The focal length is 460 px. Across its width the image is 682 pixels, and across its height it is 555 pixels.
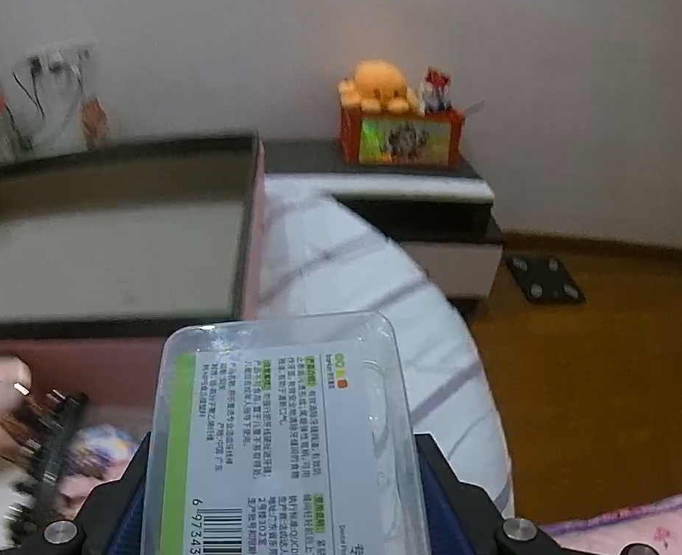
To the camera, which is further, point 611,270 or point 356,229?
point 611,270

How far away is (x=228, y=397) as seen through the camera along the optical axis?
9.7 cm

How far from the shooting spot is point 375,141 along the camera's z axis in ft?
3.981

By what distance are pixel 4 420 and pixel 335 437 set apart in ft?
0.517

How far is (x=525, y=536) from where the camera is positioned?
0.070 m

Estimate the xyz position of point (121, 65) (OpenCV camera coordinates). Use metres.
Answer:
(-0.633, -0.662, 1.161)

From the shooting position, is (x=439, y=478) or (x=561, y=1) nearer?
(x=439, y=478)

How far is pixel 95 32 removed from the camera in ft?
3.550

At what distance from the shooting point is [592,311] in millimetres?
1460

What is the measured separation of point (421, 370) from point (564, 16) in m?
1.520

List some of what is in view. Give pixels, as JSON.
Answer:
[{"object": "clear plastic floss-pick box", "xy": [288, 503]}]

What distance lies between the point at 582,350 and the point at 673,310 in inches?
26.79

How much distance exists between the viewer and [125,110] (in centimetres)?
124.6

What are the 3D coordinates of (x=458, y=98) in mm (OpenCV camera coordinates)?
(391, -582, 1376)

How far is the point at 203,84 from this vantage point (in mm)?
1249

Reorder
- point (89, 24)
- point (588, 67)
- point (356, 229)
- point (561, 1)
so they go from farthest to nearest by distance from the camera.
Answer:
point (588, 67)
point (561, 1)
point (89, 24)
point (356, 229)

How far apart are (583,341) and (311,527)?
1.495 meters

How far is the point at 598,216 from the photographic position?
169.7cm
